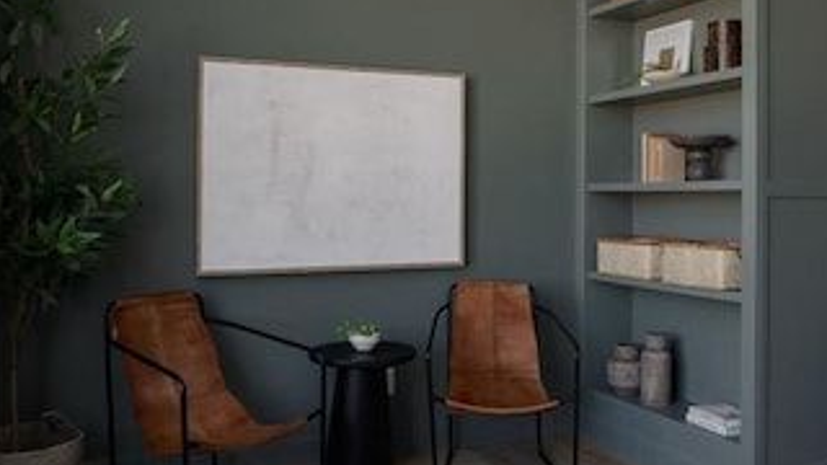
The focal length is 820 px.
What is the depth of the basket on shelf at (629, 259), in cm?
373.2
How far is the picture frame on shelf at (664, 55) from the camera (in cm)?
382.8
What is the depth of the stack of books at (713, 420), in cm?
334.1
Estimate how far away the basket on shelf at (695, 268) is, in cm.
334.8
